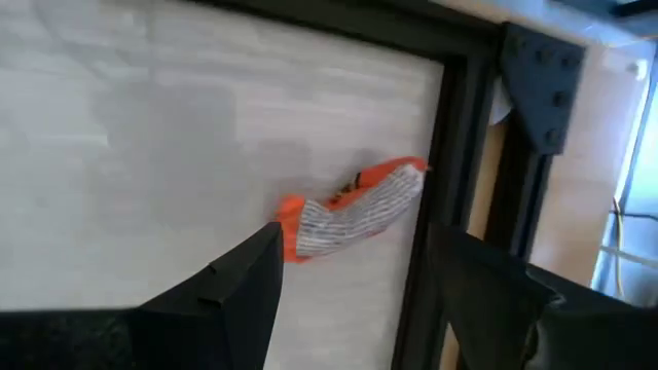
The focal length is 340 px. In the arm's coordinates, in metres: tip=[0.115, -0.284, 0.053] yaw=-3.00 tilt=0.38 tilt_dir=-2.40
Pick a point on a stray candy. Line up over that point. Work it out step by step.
Stray candy: pixel (351, 210)
Where the gripper would land: (320, 211)
Error right in the picture ≈ 0.014 m
Error up in the picture ≈ 0.000 m
Picture right, in the arm's axes = (cos(yaw), sin(yaw)) = (cos(-3.00), sin(-3.00)) = (-0.990, -0.141)
Picture up, in the arm's axes = (-sin(yaw), cos(yaw)) = (0.141, -0.990)
Move = error right × picture right + error up × picture up = 0.014 × (-0.990, -0.141) + 0.000 × (0.141, -0.990) = (-0.014, -0.002) m
Goal = tip + move = (0.115, -0.284) + (-0.014, -0.002) = (0.101, -0.286) m
Length of the move = √((-0.014)² + (-0.002)²) = 0.014 m
Already lined up (within 0.02 m)? 0.014 < 0.02, so yes
